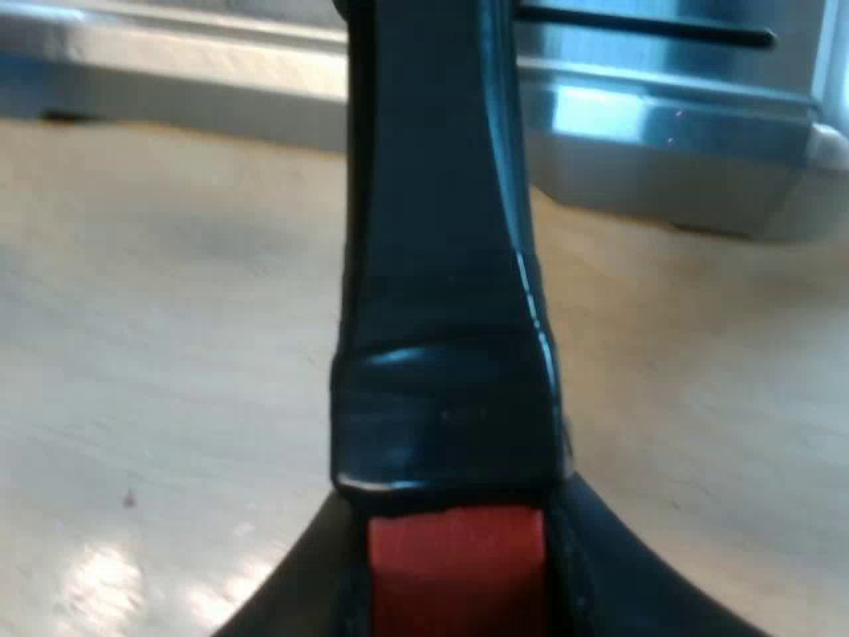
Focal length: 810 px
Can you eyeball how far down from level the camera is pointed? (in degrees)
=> 79
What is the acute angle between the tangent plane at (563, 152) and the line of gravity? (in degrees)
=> 15
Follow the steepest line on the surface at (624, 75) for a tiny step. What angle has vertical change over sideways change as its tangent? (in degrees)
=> 1
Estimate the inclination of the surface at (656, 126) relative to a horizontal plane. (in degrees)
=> 23
